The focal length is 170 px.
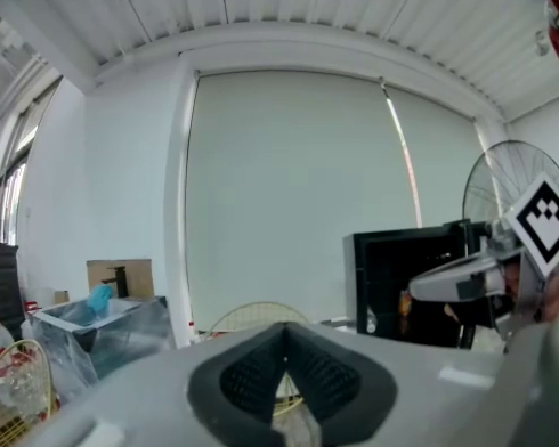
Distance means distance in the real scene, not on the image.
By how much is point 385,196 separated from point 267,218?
35.03 inches

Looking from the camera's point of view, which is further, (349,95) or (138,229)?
(349,95)

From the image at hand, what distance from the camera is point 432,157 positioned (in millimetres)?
1254

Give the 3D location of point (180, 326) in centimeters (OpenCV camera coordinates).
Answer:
(-58.9, 60.4, 83.1)

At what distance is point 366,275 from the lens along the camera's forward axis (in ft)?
1.514

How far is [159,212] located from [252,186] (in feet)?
1.959

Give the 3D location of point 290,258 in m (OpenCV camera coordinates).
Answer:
(0.070, 0.223, 1.080)

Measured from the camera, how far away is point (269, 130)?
3.890 ft

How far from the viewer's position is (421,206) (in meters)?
1.181

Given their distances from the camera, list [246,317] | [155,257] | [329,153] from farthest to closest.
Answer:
[329,153], [246,317], [155,257]

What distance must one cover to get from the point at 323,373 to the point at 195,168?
131.5 cm

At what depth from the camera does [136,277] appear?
776mm

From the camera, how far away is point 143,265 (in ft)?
2.616

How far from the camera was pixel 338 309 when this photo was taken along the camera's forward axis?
105.3 centimetres

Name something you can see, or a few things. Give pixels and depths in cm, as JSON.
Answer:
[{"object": "fridge", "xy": [406, 275], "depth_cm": 64.5}]

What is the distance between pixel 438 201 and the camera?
1.197 metres

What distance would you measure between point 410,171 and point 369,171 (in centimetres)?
42.8

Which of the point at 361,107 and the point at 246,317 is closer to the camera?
the point at 246,317
